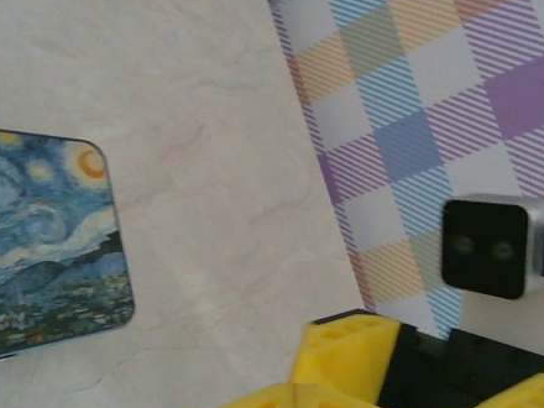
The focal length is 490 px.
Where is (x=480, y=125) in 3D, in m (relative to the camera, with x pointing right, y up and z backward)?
(0.294, 0.110, -0.675)

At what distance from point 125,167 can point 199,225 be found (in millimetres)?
96

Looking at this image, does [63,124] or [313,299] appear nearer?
[63,124]

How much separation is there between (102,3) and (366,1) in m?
0.427

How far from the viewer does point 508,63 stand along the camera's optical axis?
2.133ft

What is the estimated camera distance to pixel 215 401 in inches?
17.51

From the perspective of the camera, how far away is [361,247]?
0.790 meters

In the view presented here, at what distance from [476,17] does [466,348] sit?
0.603 m

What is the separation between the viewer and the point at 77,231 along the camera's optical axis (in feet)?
1.011

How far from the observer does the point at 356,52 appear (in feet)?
2.550

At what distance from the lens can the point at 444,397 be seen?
20.1 cm

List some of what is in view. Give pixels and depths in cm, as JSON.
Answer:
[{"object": "beige tabletop", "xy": [152, 77], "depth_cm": 52.3}]

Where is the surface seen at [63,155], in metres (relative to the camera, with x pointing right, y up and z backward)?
(-0.134, 0.031, -0.319)

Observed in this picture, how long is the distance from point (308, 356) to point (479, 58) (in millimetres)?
627

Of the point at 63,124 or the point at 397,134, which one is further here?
the point at 397,134

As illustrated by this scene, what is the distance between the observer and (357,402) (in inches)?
3.09

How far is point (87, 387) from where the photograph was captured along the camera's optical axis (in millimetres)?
357

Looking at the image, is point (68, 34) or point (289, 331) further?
point (289, 331)
